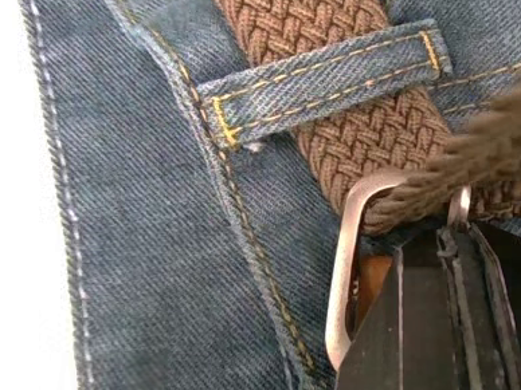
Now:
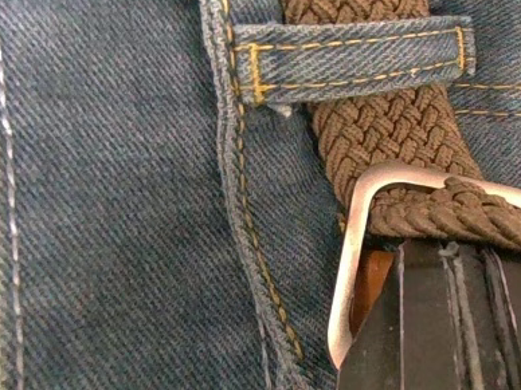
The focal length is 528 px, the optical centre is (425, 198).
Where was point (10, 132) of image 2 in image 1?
[75, 218]
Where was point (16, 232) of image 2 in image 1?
[84, 295]
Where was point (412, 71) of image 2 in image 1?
[368, 83]
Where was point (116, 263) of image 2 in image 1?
[158, 309]
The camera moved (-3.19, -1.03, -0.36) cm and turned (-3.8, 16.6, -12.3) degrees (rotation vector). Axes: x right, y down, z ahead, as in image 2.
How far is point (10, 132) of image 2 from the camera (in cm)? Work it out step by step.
In image 1: (75, 218)
Lens distortion: too large to triangulate
Depth ≈ 8.9 cm
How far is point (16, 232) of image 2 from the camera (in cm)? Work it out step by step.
In image 1: (84, 295)
Lens distortion: too large to triangulate
Depth ≈ 8.6 cm
